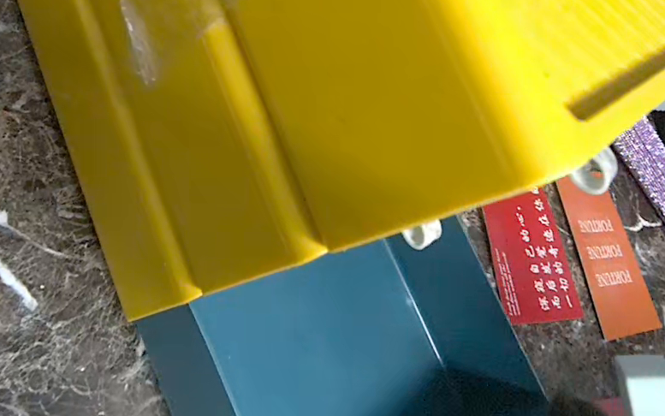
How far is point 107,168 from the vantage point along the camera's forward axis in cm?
24.0

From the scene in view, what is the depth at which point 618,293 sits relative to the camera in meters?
0.579

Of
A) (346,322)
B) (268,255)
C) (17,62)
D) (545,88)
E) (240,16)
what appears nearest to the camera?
(545,88)

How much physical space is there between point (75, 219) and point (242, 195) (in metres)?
0.134

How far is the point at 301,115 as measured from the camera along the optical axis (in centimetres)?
15.6

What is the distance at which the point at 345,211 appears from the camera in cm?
15.8

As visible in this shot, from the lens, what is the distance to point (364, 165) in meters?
0.148

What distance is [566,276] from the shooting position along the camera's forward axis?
53.1 centimetres

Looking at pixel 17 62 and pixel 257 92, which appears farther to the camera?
pixel 17 62

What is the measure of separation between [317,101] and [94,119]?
5.16 inches

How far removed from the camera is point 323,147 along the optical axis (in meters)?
0.155

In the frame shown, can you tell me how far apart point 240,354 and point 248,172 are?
0.157m

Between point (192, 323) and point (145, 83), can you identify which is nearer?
point (145, 83)

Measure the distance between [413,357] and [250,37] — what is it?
275mm

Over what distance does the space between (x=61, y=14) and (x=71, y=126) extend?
0.049 m

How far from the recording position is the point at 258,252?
18.8cm

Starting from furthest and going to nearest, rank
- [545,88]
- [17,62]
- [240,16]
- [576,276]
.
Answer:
[576,276] > [17,62] > [240,16] > [545,88]

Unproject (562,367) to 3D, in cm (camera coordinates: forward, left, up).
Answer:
(49.6, -17.1, -10.8)

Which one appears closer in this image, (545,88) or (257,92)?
(545,88)

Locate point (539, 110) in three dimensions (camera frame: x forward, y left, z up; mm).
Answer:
(121, -41, 19)

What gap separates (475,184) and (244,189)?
78 mm

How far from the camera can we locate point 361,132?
5.70 inches

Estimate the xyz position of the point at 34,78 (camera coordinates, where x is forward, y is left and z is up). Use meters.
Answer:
(0.274, 0.154, 0.062)
